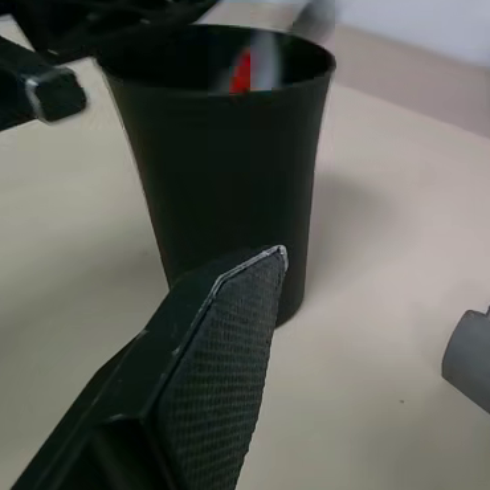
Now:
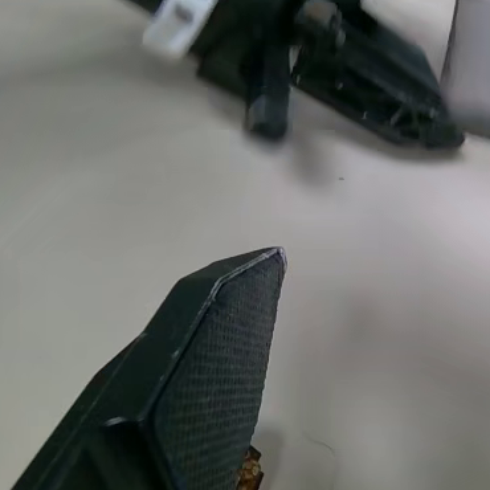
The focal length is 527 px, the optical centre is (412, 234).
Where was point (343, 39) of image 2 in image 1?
moved
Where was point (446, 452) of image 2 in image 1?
out of view
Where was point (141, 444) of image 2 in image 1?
on the gripper
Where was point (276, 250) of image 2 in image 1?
on the gripper
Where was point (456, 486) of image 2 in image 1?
out of view
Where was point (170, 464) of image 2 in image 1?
on the gripper
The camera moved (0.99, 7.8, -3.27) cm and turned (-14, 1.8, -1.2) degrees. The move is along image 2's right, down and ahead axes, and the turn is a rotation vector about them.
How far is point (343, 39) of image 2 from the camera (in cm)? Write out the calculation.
Same point in image 1: it moved, so can't triangulate
Depth by eye: about 19.6 cm
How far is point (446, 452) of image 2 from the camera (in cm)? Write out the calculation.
Same point in image 1: out of view, so can't triangulate
Depth by eye: about 15.0 cm
